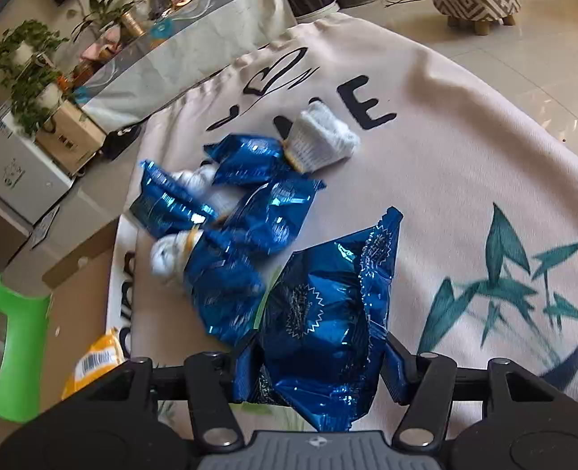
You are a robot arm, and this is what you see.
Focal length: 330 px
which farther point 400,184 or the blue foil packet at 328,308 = point 400,184
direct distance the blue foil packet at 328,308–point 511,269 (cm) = 16
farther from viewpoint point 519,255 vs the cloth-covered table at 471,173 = cloth-covered table at 471,173
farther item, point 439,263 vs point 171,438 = point 439,263
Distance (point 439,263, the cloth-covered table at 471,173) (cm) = 9
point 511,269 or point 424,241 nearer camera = point 511,269
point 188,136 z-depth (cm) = 46
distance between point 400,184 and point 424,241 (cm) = 7
